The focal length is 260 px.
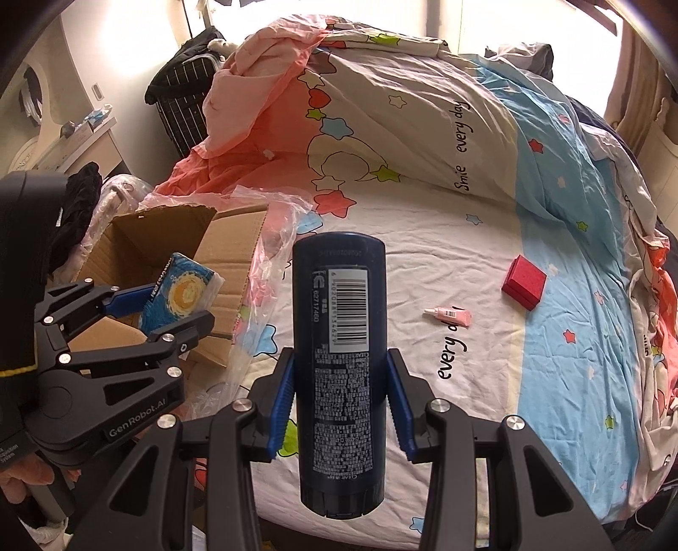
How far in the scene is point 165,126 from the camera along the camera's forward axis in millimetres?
747

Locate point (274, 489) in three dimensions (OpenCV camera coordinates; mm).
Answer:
(-85, 261, 259)

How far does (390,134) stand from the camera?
0.443 metres

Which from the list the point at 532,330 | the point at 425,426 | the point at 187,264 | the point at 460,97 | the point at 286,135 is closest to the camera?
the point at 425,426

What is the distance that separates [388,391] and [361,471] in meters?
0.037

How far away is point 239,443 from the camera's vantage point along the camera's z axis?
6.1cm

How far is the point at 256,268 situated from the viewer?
16.27 inches

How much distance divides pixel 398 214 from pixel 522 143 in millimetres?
307

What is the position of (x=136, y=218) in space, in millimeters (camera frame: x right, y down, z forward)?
(-319, -112, 305)

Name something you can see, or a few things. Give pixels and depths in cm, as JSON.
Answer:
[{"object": "small pink tube", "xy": [449, 314], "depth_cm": 35.4}, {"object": "red box", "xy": [524, 282], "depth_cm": 34.8}, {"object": "tissue pack", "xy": [182, 292], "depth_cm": 14.7}, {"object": "dark blue bottle", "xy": [339, 360], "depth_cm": 9.5}]

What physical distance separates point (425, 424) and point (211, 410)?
12.42 inches

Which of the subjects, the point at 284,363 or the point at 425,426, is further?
the point at 284,363

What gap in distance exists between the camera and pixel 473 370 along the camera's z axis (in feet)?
1.051

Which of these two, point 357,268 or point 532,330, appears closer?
point 357,268

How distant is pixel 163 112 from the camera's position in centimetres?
64.5

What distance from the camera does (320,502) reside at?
8.5 centimetres

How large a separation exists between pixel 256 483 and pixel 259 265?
337 mm

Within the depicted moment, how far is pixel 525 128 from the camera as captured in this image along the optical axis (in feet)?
1.111
